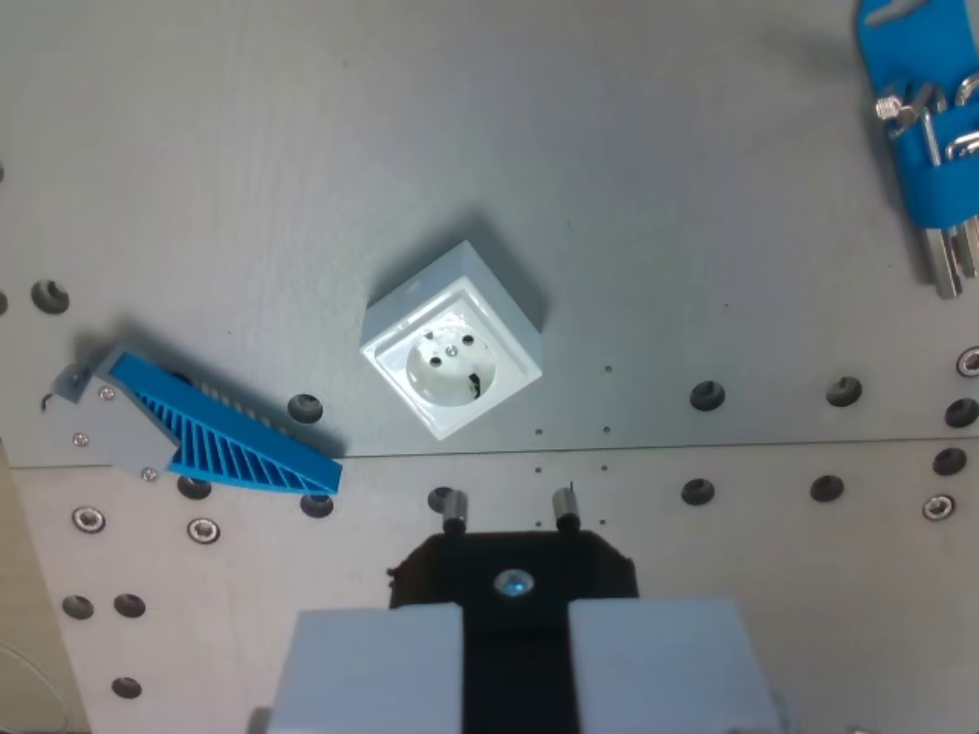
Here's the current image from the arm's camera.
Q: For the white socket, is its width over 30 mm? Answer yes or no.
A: yes
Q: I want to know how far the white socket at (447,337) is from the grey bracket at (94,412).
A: 170 mm
